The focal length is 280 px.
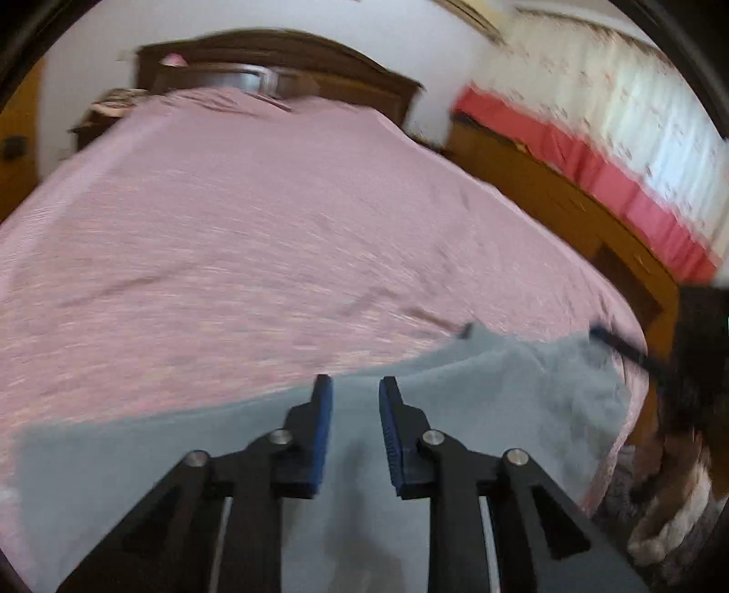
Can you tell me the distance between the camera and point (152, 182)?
0.312 m

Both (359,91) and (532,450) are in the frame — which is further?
(359,91)

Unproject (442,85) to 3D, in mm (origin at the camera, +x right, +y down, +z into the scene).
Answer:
(776, -1963, 1744)

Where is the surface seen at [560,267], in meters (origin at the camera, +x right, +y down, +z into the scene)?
(0.478, -0.099, 0.509)

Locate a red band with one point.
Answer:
(615, 183)

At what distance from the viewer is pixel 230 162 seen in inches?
16.56

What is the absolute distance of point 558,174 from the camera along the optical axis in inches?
53.42

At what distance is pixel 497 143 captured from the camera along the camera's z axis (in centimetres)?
172.3

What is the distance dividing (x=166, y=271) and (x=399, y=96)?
90.79 inches

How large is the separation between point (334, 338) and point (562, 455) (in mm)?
210

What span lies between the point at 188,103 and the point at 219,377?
1476mm

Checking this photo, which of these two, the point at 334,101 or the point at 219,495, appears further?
the point at 334,101

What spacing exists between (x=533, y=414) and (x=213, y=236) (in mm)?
336

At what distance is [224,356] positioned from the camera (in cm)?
16.6

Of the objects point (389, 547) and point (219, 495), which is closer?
point (219, 495)

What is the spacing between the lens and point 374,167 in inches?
23.39

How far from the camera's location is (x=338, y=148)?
2.193ft

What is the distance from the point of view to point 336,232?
319 millimetres

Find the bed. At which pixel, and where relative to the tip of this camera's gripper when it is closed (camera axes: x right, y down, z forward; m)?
[274, 237], offset (-0.082, -0.111, 0.148)
